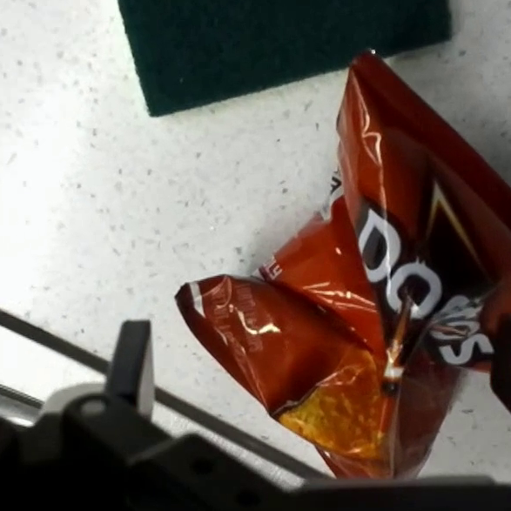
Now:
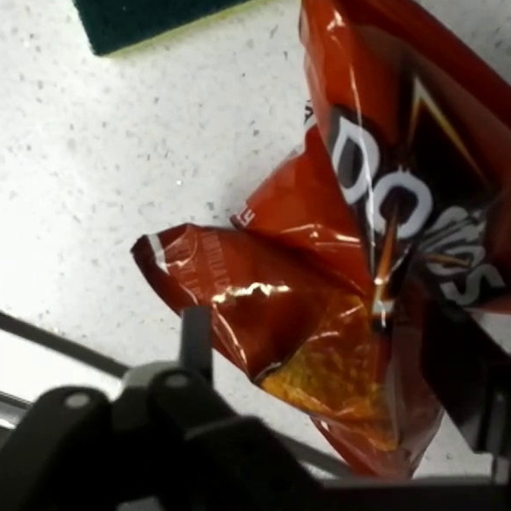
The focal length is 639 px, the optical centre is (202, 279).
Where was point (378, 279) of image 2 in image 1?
[391, 349]
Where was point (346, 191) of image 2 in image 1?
[369, 271]
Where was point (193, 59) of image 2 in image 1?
[235, 122]
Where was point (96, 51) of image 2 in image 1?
[151, 113]
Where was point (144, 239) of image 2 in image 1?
[186, 287]
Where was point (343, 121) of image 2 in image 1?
[371, 212]
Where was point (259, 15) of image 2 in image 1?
[297, 90]
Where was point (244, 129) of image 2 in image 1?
[274, 187]
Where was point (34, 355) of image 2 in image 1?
[67, 368]
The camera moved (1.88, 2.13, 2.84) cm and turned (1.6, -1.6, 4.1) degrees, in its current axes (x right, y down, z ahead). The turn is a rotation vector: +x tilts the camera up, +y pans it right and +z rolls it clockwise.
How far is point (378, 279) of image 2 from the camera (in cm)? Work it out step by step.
In image 1: (391, 349)
Lens distortion: small
With the camera's turn undone = (391, 349) rotated by (-1.6, 1.6, -4.1) degrees = (416, 353)
Disparity in y = 353 - 279 = 74 px
Pixels from centre = 353 - 279 = 74 px
Depth = (focal length · move down - pixels from centre · move ahead) / disparity = (639 · 2.13 - 74 · 2.84) / 74 = (1361.07 - 210.16) / 74 = 1150.91 / 74 = 15.6 cm
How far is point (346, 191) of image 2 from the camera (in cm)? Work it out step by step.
In image 1: (369, 271)
Lens distortion: small
With the camera's turn undone = (369, 271) rotated by (-1.6, 1.6, -4.1) degrees = (388, 276)
Disparity in y = 276 - 191 = 85 px
Pixels from centre = 276 - 279 = -3 px
Depth = (focal length · move down - pixels from centre · move ahead) / disparity = (639 · 2.13 - (-3) · 2.84) / 85 = (1361.07 - (-8.52)) / 85 = 1369.59 / 85 = 16.1 cm
